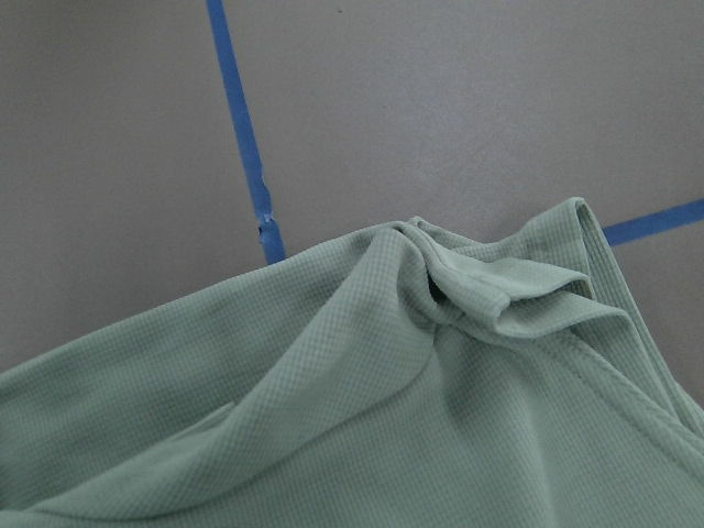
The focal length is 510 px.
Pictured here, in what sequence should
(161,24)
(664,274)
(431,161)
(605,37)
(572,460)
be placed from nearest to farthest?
(572,460)
(664,274)
(431,161)
(605,37)
(161,24)

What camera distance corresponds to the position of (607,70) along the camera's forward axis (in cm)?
27.6

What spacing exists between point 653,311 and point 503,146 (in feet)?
0.349

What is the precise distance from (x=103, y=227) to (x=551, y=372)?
23.1 cm

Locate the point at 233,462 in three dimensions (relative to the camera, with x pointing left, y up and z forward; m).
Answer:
(0.047, -0.079, 0.201)

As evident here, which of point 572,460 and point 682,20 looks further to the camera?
point 682,20

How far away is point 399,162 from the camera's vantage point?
265 mm

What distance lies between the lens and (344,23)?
30.7cm

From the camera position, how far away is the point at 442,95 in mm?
280

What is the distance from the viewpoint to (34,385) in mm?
227

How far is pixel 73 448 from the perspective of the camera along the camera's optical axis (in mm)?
216

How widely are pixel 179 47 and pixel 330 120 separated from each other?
114 mm

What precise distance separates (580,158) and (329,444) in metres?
0.185

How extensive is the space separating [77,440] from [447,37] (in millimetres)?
280

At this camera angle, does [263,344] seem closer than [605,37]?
Yes

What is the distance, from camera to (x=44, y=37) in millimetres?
329

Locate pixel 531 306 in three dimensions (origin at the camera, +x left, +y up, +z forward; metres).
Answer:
(-0.075, -0.018, 0.213)

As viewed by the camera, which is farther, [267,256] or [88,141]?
[88,141]

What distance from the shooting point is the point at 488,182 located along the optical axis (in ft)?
0.842

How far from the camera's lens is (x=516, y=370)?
212 mm

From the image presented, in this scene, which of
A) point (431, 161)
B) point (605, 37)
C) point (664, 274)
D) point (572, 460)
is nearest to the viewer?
point (572, 460)

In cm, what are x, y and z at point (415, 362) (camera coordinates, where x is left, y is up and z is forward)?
(-2.6, -4.2, 21.2)

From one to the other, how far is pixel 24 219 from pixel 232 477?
7.30 inches
